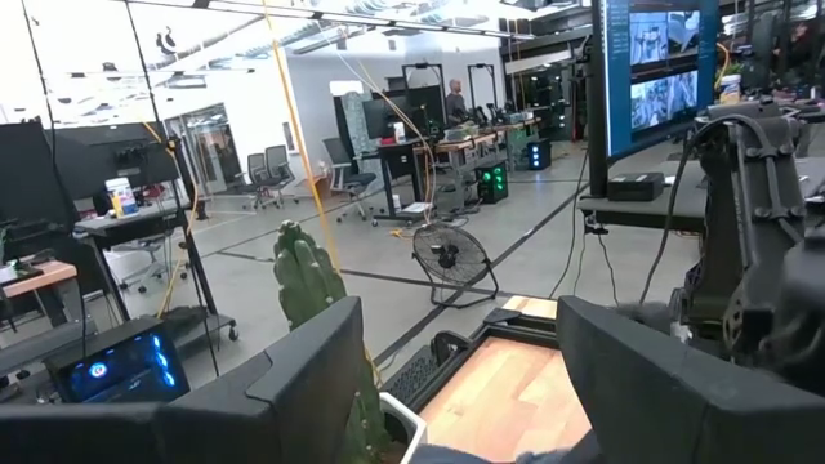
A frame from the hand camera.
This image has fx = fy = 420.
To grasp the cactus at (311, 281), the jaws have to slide left.
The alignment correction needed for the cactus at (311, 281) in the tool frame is 10.1cm to the left and 10.4cm down.
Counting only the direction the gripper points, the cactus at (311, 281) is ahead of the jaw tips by 22.8cm.
